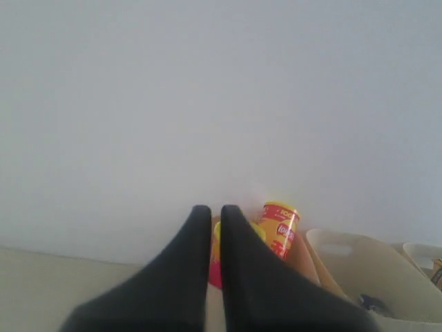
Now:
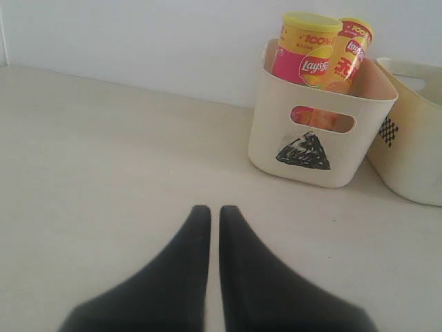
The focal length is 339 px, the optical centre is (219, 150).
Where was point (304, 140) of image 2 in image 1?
out of view
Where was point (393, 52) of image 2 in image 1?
[320, 224]
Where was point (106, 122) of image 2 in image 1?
[47, 311]
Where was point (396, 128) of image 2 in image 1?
hidden
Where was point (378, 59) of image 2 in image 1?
[308, 232]
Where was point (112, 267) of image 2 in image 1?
out of view
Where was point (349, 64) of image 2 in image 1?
[281, 246]
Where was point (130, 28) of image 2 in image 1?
[81, 206]
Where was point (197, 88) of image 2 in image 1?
[145, 256]
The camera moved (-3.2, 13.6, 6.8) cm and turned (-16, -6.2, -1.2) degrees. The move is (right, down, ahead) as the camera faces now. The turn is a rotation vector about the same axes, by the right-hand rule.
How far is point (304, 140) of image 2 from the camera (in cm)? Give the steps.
In image 1: out of view, so can't triangulate
Depth by eye ≈ 45.1 cm
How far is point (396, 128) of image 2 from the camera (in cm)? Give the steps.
In image 1: hidden, so can't triangulate
Depth by eye ≈ 48.6 cm
